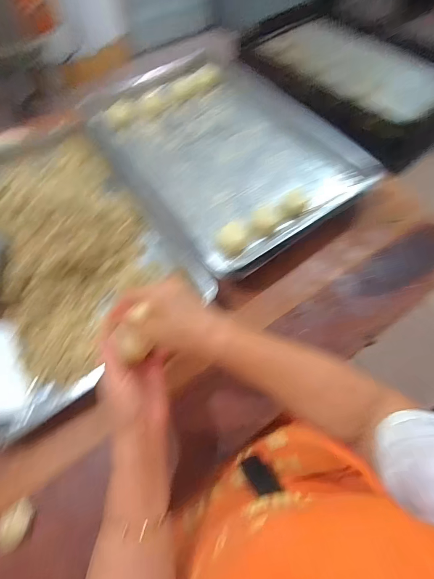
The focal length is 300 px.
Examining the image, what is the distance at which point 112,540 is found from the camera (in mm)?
278

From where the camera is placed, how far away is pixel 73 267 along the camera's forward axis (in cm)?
51.4

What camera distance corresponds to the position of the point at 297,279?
22.06 inches

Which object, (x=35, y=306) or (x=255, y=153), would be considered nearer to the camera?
(x=35, y=306)

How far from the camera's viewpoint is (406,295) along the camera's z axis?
54.0cm

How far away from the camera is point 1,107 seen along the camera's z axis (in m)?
1.814

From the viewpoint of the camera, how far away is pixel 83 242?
52.0cm

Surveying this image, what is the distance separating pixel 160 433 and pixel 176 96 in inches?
31.21

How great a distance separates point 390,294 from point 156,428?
45.8 cm

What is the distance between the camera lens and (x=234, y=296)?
0.556 meters

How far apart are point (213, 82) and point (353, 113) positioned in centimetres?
37.2

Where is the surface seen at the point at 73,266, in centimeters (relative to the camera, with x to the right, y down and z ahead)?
(-24.9, -4.0, 51.4)

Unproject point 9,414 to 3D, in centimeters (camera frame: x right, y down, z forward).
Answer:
(-30.1, 18.0, 42.9)

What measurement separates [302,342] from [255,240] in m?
0.198

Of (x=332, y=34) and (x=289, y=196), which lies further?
(x=332, y=34)

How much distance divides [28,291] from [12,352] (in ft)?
0.341

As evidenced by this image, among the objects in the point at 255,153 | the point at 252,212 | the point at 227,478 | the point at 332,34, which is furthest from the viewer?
the point at 332,34

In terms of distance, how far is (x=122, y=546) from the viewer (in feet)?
0.899

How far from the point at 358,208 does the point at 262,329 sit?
363 mm

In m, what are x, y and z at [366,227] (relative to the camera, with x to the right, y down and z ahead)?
(0.329, -0.136, 0.654)

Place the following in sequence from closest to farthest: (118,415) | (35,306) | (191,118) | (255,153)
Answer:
(118,415) < (35,306) < (255,153) < (191,118)

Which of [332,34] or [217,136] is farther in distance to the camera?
[332,34]

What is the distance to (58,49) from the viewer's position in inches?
68.14
